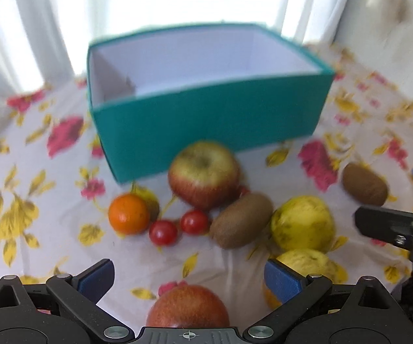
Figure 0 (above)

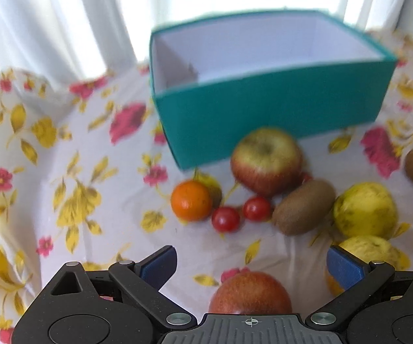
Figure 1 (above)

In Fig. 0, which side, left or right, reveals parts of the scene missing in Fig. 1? Right
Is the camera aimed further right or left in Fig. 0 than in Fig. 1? Right
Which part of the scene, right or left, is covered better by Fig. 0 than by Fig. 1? Right
